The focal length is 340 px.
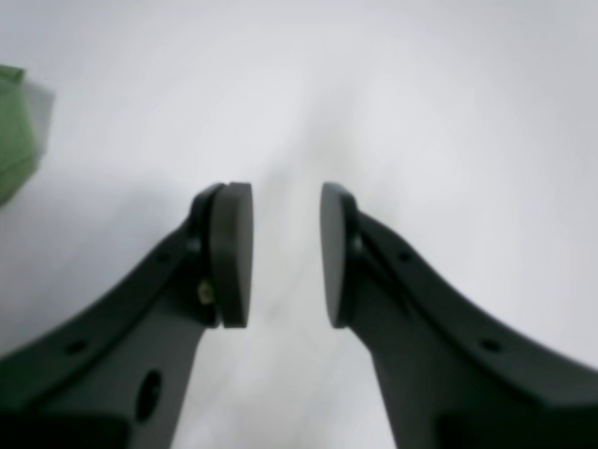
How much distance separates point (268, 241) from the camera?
0.788 ft

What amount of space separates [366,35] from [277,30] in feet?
0.252

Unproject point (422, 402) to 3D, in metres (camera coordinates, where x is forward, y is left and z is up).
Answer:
(0.067, -0.024, -0.034)

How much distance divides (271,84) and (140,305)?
0.808 ft

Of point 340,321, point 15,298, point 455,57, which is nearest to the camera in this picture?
point 340,321

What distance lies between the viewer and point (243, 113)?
0.266 meters

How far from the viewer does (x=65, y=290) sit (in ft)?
0.711

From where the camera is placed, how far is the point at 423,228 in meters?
0.254

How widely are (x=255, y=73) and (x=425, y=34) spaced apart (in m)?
0.155

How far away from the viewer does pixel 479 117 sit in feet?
0.939

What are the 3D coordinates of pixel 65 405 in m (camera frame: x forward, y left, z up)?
(0.044, 0.032, -0.024)

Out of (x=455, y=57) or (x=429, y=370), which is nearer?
(x=429, y=370)

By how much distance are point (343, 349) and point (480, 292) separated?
0.346ft

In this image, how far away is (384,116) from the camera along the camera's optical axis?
0.909ft

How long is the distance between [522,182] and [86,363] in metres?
0.309

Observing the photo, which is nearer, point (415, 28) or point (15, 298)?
point (15, 298)

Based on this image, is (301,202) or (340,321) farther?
(301,202)

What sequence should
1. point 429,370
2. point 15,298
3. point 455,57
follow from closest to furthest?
point 429,370, point 15,298, point 455,57

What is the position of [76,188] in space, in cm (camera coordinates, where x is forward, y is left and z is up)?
(23.6, 15.9, 2.6)

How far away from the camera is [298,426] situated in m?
0.211

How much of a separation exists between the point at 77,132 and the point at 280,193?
158 mm

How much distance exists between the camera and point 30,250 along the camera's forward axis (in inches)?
8.71

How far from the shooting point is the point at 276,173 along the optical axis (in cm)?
25.5
